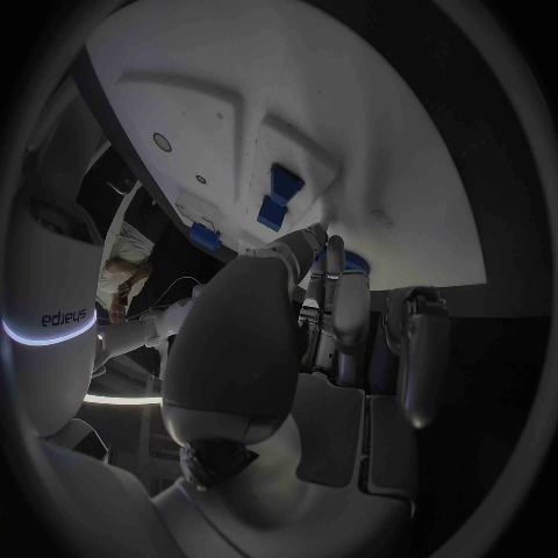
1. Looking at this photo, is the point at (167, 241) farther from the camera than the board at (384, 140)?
Yes
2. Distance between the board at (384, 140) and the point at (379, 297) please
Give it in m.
0.231 meters
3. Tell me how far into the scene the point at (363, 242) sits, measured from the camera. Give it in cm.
14.5 centimeters
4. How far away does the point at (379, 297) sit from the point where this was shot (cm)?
24.2 centimeters
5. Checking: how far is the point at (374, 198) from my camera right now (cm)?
9.5 centimeters
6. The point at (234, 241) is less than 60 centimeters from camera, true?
Yes
